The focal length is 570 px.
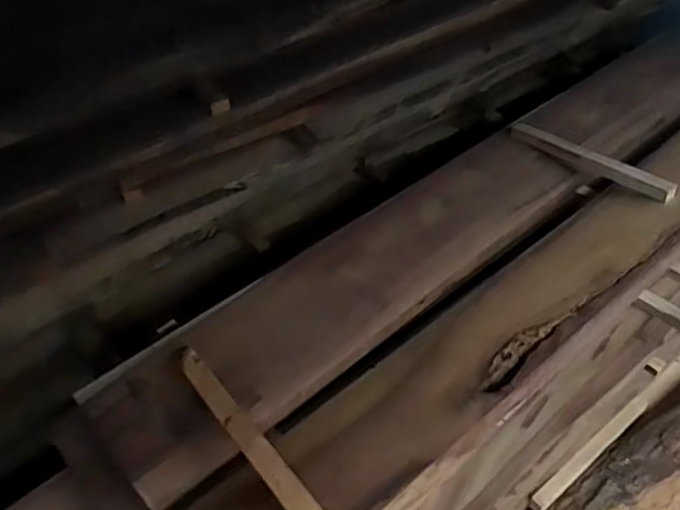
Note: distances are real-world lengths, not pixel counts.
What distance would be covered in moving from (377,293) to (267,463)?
347 mm

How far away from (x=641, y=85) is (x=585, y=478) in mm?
1025

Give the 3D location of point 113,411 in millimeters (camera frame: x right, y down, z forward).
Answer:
(-319, 224, 860)

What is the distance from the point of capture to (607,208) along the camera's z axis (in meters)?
1.060

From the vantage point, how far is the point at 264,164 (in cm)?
112.0

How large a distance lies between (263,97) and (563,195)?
0.641 m

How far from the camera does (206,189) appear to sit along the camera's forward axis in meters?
1.103

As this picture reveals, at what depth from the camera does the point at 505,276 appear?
974 millimetres

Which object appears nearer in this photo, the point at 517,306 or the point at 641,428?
the point at 517,306

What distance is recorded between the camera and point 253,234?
1282mm

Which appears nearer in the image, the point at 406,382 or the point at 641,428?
the point at 406,382

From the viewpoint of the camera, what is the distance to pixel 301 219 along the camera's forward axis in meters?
1.399

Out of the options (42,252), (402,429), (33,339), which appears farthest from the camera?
(33,339)

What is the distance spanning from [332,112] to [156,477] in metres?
0.730

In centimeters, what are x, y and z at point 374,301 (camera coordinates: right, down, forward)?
(6.1, 7.7, 94.8)

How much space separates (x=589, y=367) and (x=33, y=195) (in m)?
0.992

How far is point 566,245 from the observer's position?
1.008 metres

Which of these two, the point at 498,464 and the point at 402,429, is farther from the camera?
the point at 498,464

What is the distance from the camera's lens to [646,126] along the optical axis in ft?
4.059

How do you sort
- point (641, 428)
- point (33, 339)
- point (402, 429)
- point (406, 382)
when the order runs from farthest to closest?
1. point (641, 428)
2. point (33, 339)
3. point (406, 382)
4. point (402, 429)

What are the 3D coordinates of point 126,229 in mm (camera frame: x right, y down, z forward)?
(-369, -45, 1056)

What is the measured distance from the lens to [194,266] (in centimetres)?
125.1

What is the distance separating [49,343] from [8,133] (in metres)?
0.459
